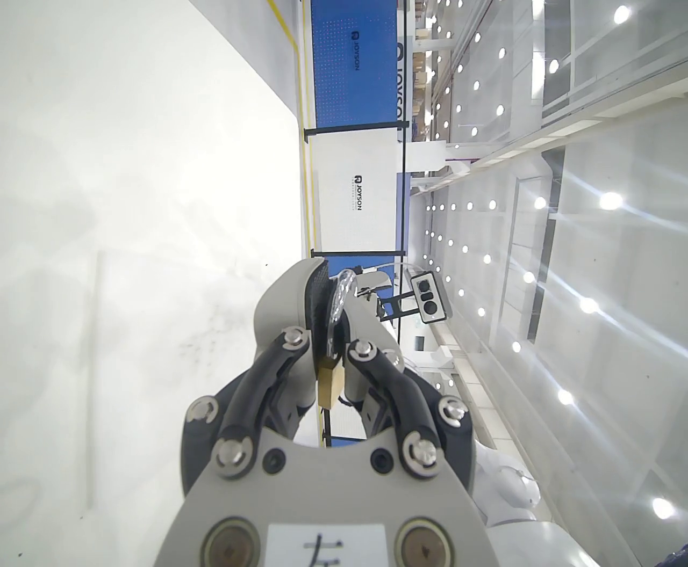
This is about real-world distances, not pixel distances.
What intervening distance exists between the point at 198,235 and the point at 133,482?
249mm

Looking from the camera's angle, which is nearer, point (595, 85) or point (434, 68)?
point (595, 85)

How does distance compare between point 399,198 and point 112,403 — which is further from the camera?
point 399,198

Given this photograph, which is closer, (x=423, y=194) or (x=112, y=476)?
(x=112, y=476)

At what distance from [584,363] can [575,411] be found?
93.5 cm

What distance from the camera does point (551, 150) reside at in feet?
15.175

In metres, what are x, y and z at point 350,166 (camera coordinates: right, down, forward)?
(0.183, -1.422, 3.055)

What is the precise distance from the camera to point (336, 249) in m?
3.465

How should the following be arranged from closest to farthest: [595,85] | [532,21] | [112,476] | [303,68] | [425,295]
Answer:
1. [112,476]
2. [425,295]
3. [303,68]
4. [595,85]
5. [532,21]

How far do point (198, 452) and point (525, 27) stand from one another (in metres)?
7.697

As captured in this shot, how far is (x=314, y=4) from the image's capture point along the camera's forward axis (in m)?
2.481

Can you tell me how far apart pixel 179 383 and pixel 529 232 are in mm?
6647

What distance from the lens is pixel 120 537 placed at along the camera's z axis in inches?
7.70

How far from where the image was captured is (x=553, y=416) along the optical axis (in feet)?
15.800

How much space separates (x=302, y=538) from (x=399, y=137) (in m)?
3.365

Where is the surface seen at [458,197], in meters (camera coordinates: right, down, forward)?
(3.562, -2.529, 7.325)

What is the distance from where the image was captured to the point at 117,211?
19.8 cm

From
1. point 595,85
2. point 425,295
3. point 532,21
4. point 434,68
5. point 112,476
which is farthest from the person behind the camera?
point 434,68

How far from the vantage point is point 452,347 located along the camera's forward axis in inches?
285.05

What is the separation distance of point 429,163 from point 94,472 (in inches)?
280.68

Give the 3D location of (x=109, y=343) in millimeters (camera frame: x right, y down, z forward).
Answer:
(-178, 46, 194)

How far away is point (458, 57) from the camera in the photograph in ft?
20.712

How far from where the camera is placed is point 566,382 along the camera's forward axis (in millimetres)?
4542
